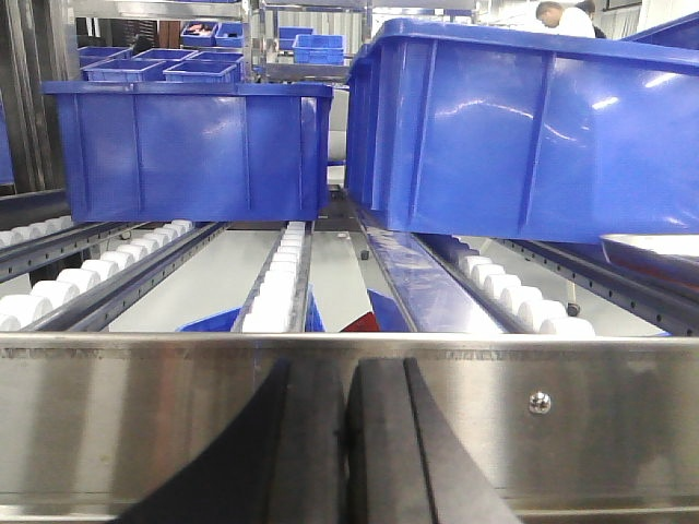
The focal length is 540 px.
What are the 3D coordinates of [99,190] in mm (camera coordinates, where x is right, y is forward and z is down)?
(-294, 674, -59)

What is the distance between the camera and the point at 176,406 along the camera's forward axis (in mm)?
200

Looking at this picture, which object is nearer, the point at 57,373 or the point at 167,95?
the point at 57,373

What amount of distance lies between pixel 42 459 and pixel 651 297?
441mm

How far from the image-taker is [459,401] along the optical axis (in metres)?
0.21

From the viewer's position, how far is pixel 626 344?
207 mm

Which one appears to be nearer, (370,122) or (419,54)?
(419,54)

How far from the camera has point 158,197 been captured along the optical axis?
680 millimetres

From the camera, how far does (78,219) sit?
679 millimetres

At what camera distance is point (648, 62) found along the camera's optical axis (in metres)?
0.45

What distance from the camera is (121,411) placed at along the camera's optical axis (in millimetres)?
200

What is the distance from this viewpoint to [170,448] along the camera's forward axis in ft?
0.66

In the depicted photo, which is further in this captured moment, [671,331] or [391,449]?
[671,331]

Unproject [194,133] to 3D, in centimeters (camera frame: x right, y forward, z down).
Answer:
(-17.3, 66.0, -12.8)

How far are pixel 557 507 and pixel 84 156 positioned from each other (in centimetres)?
63.5

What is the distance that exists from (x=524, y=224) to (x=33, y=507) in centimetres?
41.9

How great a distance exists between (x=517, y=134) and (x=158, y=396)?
37.5 cm

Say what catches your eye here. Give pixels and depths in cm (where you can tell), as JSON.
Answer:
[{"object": "roller tracks", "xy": [279, 278]}, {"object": "steel rail", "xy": [165, 415], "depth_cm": 20.0}]
